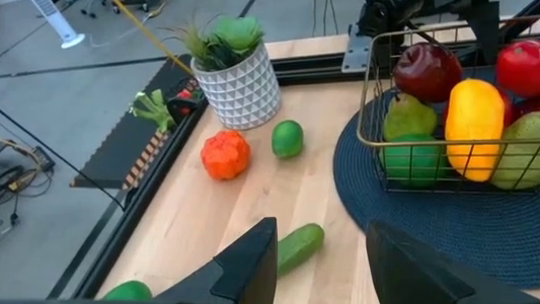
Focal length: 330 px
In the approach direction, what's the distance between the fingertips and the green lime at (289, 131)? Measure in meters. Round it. 0.40 m.
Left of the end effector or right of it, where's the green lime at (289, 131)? Left.
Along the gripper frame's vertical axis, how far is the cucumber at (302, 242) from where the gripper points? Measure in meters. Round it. 0.15 m down.
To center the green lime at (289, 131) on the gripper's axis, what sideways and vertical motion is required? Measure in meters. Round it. 0.01 m left and 0.05 m down.
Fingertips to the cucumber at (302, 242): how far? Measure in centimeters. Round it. 28 cm.
